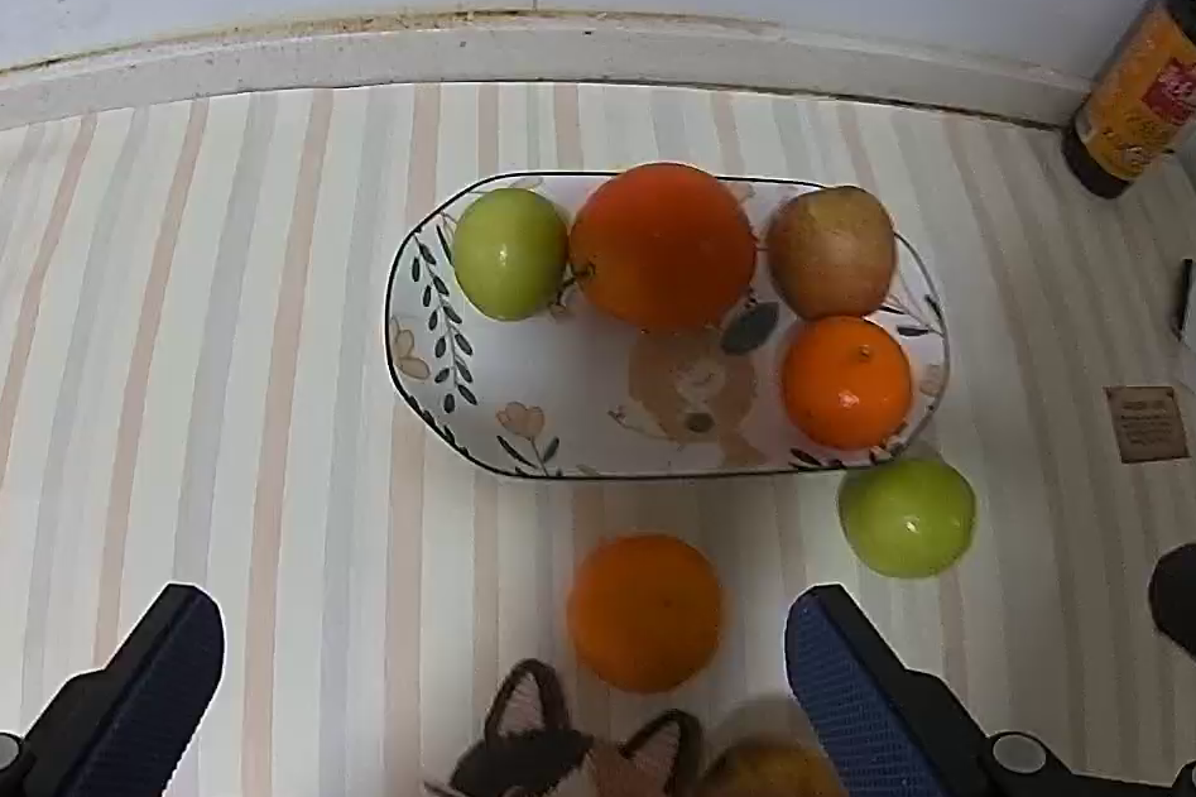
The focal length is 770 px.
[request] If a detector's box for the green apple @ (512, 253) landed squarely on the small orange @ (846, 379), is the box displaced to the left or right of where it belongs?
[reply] Right
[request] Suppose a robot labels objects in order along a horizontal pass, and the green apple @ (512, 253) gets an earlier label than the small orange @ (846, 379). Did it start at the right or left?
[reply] Left
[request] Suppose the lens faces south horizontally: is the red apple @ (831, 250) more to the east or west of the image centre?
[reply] West
